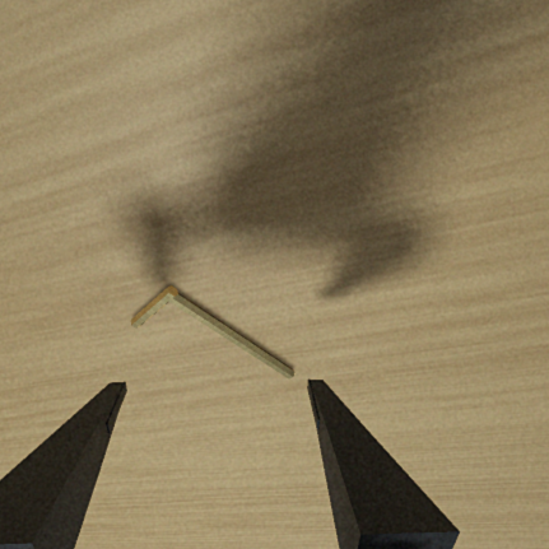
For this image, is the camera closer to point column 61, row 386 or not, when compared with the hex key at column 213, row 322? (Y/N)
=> N
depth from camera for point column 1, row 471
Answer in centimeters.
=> 30.8 cm
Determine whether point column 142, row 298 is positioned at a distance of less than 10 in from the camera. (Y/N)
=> Y
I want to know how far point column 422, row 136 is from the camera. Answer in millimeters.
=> 111 mm
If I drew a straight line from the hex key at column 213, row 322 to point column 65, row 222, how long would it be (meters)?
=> 0.079 m
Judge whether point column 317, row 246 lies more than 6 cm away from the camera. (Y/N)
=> Y
